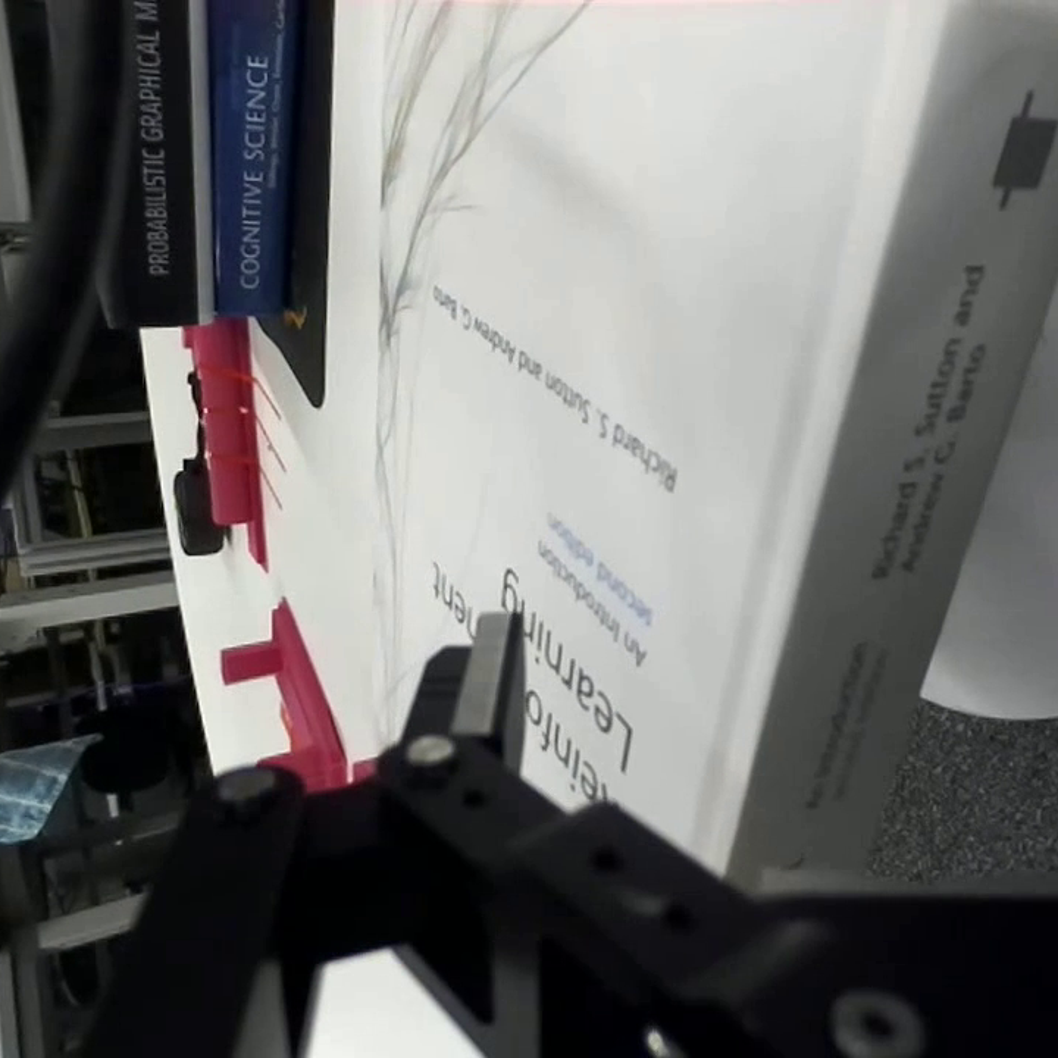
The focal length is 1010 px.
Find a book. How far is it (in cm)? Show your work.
Location: (256, 232)
Endpoints: (213, 157), (288, 157)
Size in the image = 288 - 213 = 75 px
Real size: about 3.3 cm
Depth = focal length * real size / size in the image = 1010 * 3.3 / 75 = 44.4 cm
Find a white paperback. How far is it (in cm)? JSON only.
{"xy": [707, 210], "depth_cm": 15.0}
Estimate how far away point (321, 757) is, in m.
0.588
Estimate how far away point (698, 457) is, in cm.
16.0
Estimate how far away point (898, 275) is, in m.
0.124
